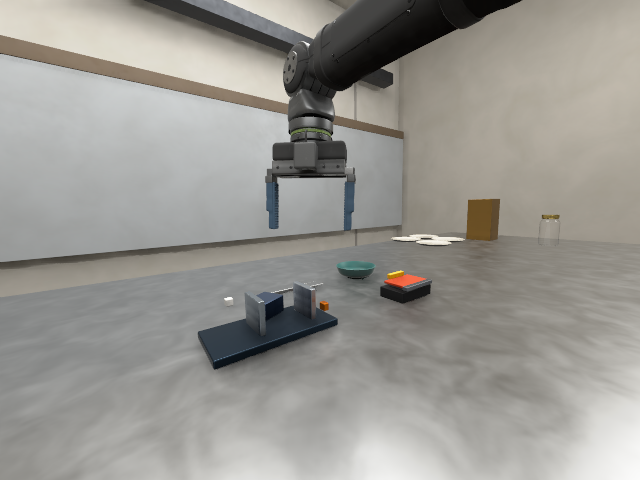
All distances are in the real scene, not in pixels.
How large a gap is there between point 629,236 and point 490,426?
7.555 feet

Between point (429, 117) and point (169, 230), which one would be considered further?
point (429, 117)

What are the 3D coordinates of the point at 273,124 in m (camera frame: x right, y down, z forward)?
(-0.358, -0.888, 1.976)

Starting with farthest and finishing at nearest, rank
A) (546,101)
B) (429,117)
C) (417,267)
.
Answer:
(429,117) > (546,101) > (417,267)

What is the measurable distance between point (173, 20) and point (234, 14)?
0.380 m

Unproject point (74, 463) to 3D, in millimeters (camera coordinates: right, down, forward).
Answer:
(-196, 178, 205)

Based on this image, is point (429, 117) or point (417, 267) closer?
point (417, 267)

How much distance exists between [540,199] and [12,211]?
327.0 centimetres

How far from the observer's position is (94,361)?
344 mm

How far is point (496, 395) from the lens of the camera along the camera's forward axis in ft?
0.874

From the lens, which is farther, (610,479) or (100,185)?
(100,185)

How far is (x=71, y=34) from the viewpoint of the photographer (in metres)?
1.364

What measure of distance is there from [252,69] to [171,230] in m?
1.329

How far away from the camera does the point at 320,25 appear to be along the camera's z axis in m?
2.234

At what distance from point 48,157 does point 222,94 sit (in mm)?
1012

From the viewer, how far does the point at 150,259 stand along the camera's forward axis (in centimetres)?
166.1

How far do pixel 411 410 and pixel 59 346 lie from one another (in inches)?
19.60

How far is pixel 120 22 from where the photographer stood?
1473 millimetres

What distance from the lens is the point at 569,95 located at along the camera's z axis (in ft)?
5.884

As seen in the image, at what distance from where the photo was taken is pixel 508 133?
2.099 meters

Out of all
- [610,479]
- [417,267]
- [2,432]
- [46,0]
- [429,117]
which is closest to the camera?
[610,479]

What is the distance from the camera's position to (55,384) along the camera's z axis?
0.300 m

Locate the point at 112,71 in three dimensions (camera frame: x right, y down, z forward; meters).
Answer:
(-1.134, -0.921, 1.403)
